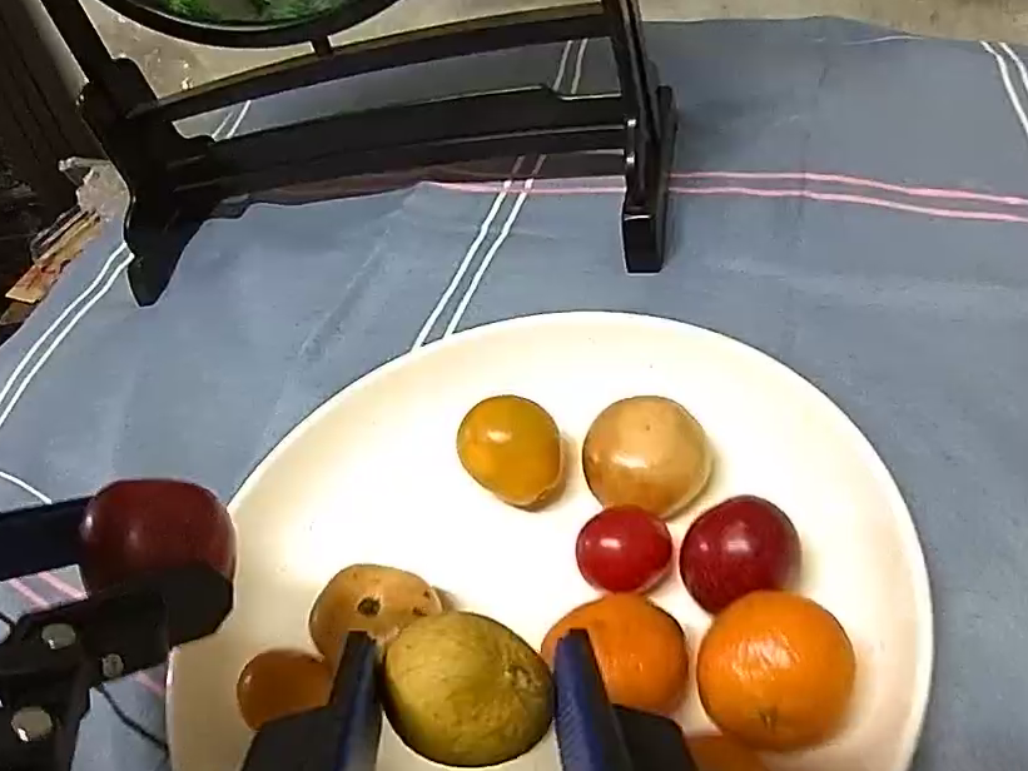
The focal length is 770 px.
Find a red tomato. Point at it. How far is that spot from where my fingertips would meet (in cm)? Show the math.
Where the fingertips would meet: pixel (479, 671), depth ≈ 12.9 cm
Red tomato: pixel (624, 542), depth ≈ 24.1 cm
Ahead = object depth - fingertip depth = 24.1 - 12.9 = 11.2 cm
Right of the fingertips ≈ 4.7 cm
Down from the fingertips ≈ -1.0 cm
Straight-line distance = √(ahead² + right² + down²) = √(11.2² + 4.7² + (-1.0)²) = 12.2 cm
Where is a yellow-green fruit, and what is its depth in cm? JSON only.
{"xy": [465, 684], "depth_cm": 11.2}
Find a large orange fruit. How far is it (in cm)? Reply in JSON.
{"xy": [778, 667], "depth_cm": 18.6}
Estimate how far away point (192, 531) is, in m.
0.172
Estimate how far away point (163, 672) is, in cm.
29.3
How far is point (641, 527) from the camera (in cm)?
24.1
